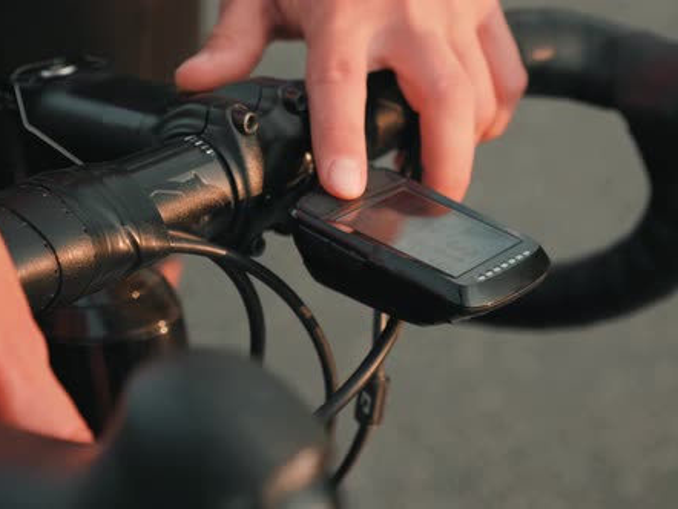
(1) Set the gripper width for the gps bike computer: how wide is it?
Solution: 1.7 inches
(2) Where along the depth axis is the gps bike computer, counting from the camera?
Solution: 20.6 inches
